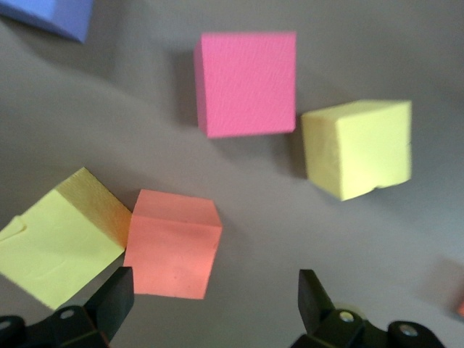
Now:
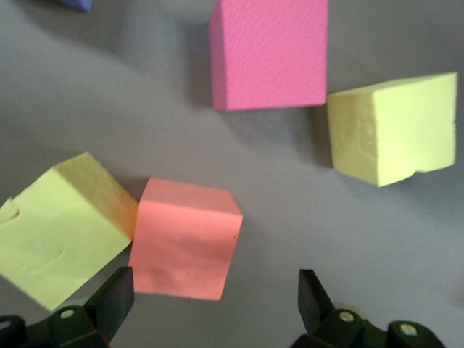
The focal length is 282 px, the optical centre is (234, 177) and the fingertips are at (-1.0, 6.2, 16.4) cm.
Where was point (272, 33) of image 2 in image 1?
[246, 71]
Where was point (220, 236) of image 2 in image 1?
[203, 244]
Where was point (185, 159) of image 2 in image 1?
[172, 172]
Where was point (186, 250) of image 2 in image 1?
[173, 256]
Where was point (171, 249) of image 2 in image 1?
[160, 255]
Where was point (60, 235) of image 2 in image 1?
[62, 246]
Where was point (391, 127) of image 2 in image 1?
[353, 150]
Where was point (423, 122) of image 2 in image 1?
[381, 145]
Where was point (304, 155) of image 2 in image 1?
[282, 167]
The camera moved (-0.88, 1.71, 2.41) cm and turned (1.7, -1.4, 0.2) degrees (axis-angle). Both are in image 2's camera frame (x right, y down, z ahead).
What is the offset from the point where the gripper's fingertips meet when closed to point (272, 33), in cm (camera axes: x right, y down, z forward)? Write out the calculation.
Match in image 1: (246, 71)
Lens distortion: small
With the camera's turn undone = (246, 71) rotated by (-1.7, 1.4, -0.2) degrees = (252, 80)
Shift in y = 80 - 33 = 47 px
Pixels from centre = 80 - 177 = -97 px
Depth = (focal length * move down - pixels from centre * move ahead) / shift = (282 * 1.71 - (-97) * 2.41) / 47 = (482.22 - (-233.77)) / 47 = 715.99 / 47 = 15.2 cm
Right of the camera = (x - centre x) * depth / focal length = (272 - 234) * 15.2 / 282 = 2.0 cm
Down from the camera = (y - centre y) * depth / focal length = (33 - 177) * 15.2 / 282 = -7.8 cm
From the fingertips = (right, down, depth) - fingertips = (2.0, -7.8, 15.2) - (-1.0, 6.2, 16.4) = (3.0, -14.0, -1.2) cm
Is that point where the fingertips would close? no
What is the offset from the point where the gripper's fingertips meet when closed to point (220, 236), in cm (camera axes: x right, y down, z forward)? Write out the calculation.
Match in image 1: (203, 244)
Lens distortion: small
With the camera's turn undone = (203, 244) rotated by (-1.7, 1.4, -0.2) degrees = (210, 253)
Shift in y = 253 - 236 = 17 px
Pixels from centre = 253 - 177 = 76 px
Depth = (focal length * move down - pixels from centre * move ahead) / shift = (282 * 1.71 - 76 * 2.41) / 17 = (482.22 - 183.16) / 17 = 299.06 / 17 = 17.6 cm
Right of the camera = (x - centre x) * depth / focal length = (220 - 234) * 17.6 / 282 = -0.9 cm
Down from the camera = (y - centre y) * depth / focal length = (236 - 177) * 17.6 / 282 = 3.7 cm
From the fingertips = (right, down, depth) - fingertips = (-0.9, 3.7, 17.6) - (-1.0, 6.2, 16.4) = (0.1, -2.5, 1.2) cm
Is that point where the fingertips would close? no
